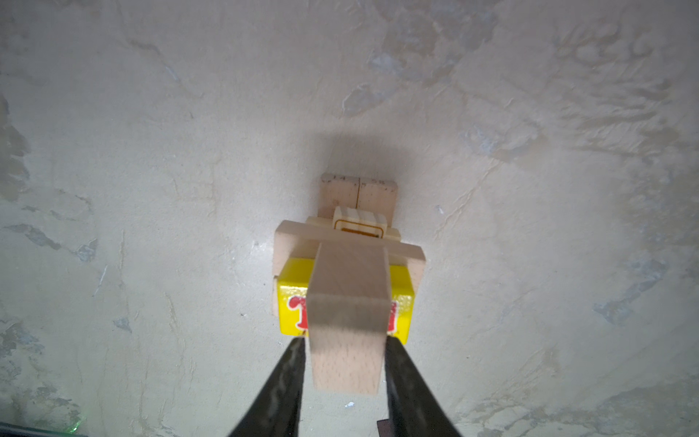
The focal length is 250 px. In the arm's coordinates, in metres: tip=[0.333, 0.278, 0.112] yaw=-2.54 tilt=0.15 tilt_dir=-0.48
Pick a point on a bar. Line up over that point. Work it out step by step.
Bar: pixel (350, 302)
Going straight down, the gripper lands at: (343, 355)
Gap right in the picture ≈ 0.003 m
Gap up in the picture ≈ 0.026 m
Picture right, in the arm's axes = (cos(yaw), sin(yaw)) = (cos(-2.54), sin(-2.54)) = (-0.824, -0.566)
Picture up, in the arm's axes = (-sin(yaw), cos(yaw)) = (0.566, -0.824)
Move = gap right · picture right + gap up · picture up = 0.003 · (-0.824, -0.566) + 0.026 · (0.566, -0.824) = (0.012, -0.023) m
Goal = tip + move = (0.333, 0.278) + (0.012, -0.023) = (0.345, 0.255) m
Length of the move = √(0.012² + (-0.023)²) = 0.026 m
Lined up already (within 0.02 m)? 0.026 ≥ 0.02, so no
